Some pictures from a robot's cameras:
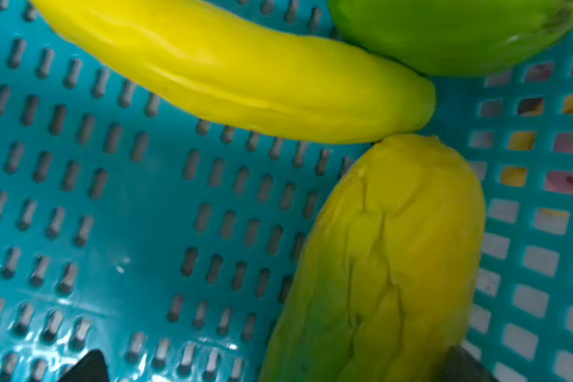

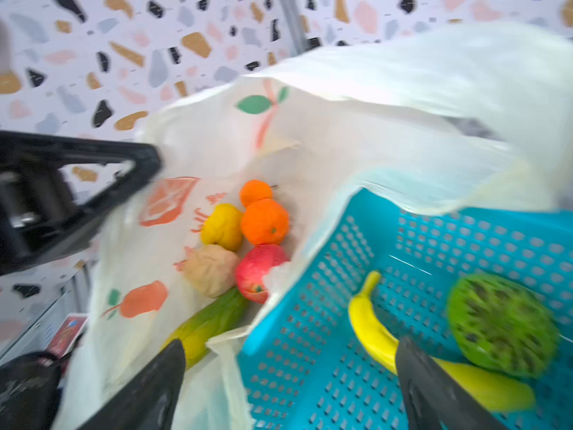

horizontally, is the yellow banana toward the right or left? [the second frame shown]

right

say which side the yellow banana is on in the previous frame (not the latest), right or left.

left

